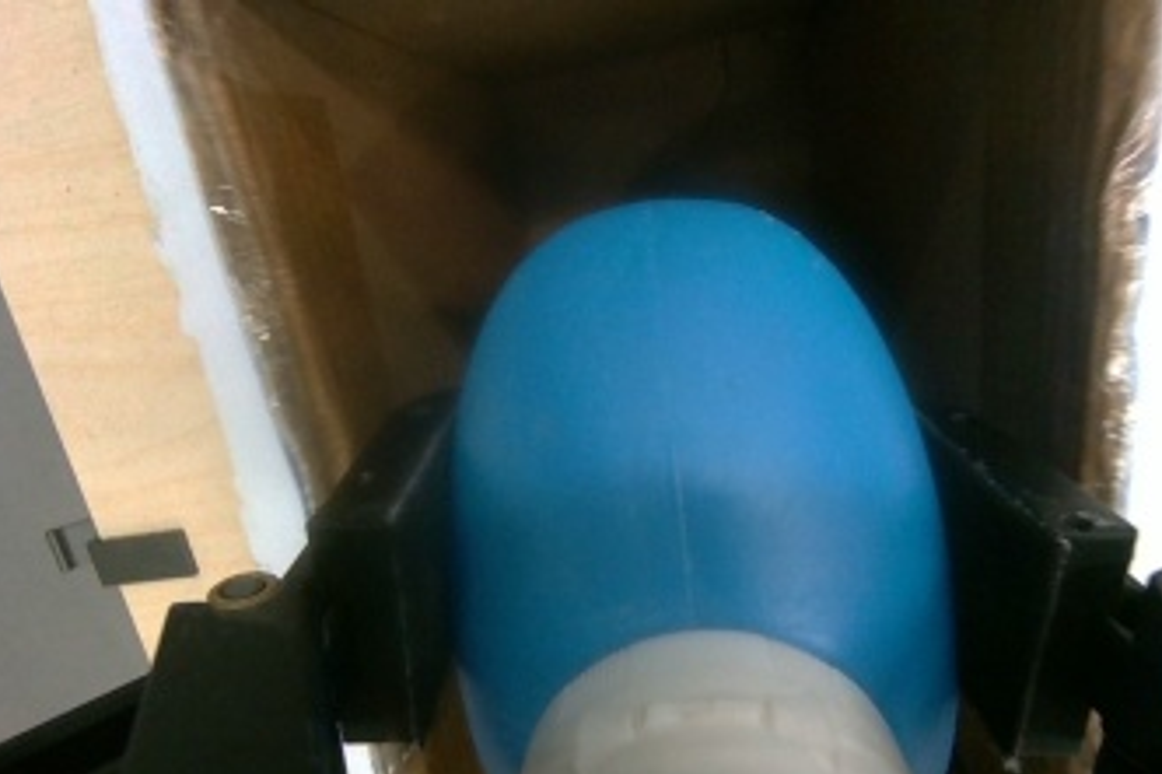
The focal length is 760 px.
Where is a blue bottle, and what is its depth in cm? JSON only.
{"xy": [694, 492], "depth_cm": 7.6}
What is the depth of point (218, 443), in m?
0.29
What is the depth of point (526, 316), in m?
0.09
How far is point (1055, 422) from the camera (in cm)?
7.8
